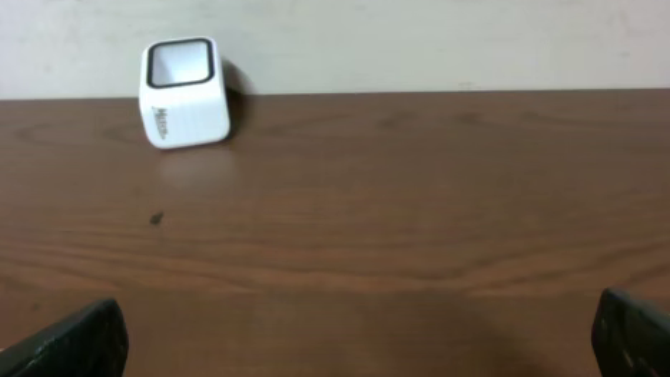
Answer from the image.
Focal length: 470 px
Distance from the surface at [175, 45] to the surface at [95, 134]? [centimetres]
14.2 cm

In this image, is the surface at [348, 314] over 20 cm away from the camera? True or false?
true

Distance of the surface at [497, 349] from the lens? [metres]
0.274 m

